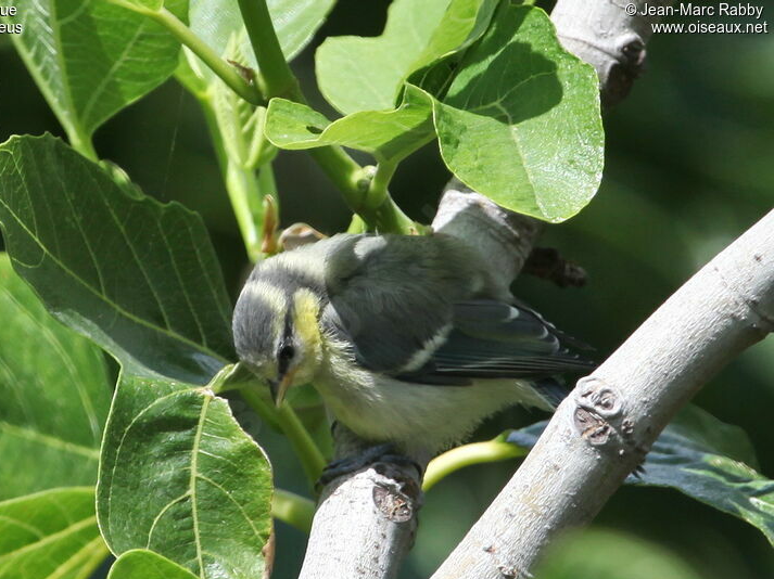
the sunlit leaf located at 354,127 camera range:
31.3 cm.
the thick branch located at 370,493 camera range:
32.9 cm.
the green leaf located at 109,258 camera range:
36.3 cm.
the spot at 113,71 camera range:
38.1 cm.
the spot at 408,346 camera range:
45.4 cm.
